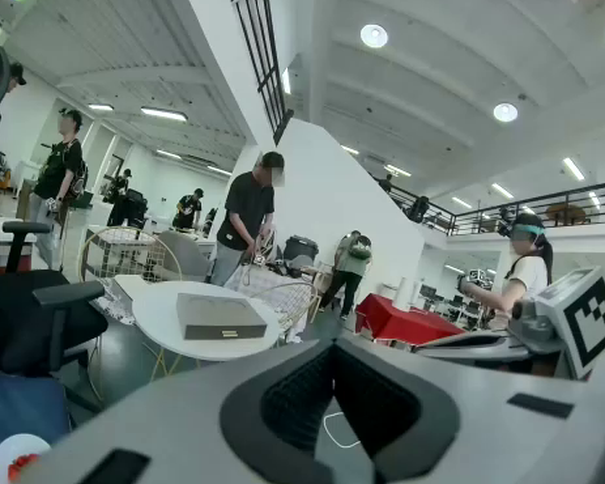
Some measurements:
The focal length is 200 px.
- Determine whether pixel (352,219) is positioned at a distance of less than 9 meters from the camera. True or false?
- true
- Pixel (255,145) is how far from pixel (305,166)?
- Approximately 1.10 meters.
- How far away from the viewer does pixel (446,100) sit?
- Around 3.83 meters.
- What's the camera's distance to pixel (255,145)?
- 3.41 meters, roughly.
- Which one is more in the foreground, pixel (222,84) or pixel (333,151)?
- Pixel (222,84) is in front.
